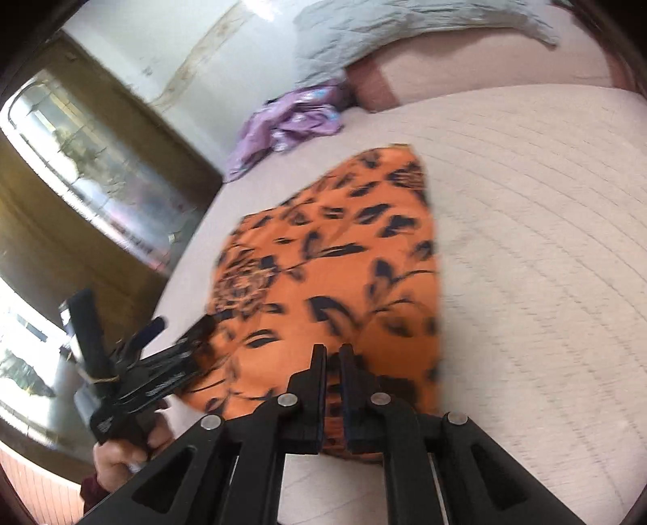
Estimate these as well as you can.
1. depth of pixel (392,307)
(in mm) Answer in a sentence.
Pixel (392,307) lies at roughly 140 mm from the camera.
2. For this image, determine the depth of pixel (163,312). (in mm) Answer in a sentence.
The camera's distance to pixel (163,312) comes out to 493 mm.
3. Is pixel (533,267) or pixel (428,438) the nearer one? Answer in a sentence.
From the camera's viewpoint, the closer of pixel (533,267) and pixel (428,438) is pixel (428,438).
4. Which is closer to the camera if you compare pixel (386,264) and pixel (388,337)? Answer in a sentence.
Of pixel (386,264) and pixel (388,337), the lower depth value goes to pixel (388,337).
5. Need depth of pixel (134,410) from the camera. (in mm) Answer in a sentence.
The estimated depth of pixel (134,410) from the camera is 127 mm.
6. I'm wondering how far pixel (428,438) is from pixel (533,267). (in mm) Answer in a sentence.
The segment joining pixel (533,267) and pixel (428,438) has a length of 161 mm.
